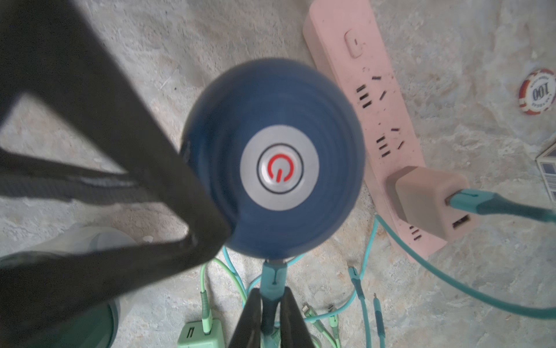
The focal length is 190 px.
Vertical fingertip aim correction toward the dark blue meat grinder near [271, 168] (wrist cam) ... Up.
pre-approach end effector alignment for the pink power strip near [369, 105] ... Right: 0.08 metres / up: 0.07 metres.
L/R offset from the gripper to the pink adapter near [429, 199] ... Right: 0.11 metres.
tool tip to the pink power strip near [369, 105] along axis ... 0.11 metres.
up-down alignment to the pink adapter near [429, 199], tool frame ... Up: 0.02 metres.
